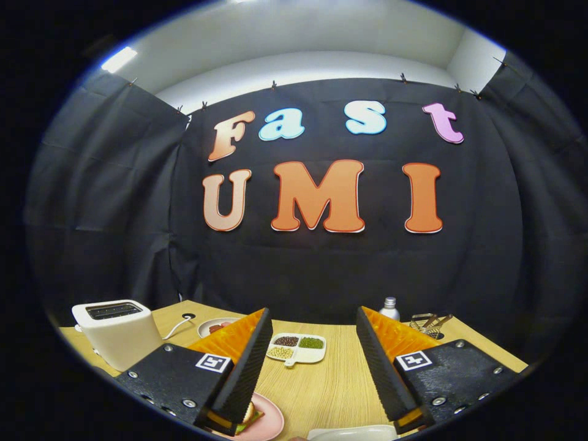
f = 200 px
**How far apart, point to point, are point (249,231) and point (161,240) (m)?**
roughly 0.595 meters

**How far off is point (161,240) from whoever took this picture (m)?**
roughly 0.997 meters

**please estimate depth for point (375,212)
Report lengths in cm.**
roughly 72.6 centimeters

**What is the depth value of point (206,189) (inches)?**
roughly 40.4 inches

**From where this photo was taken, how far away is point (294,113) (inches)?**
roughly 36.0 inches

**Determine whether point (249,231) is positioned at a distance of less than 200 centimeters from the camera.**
yep

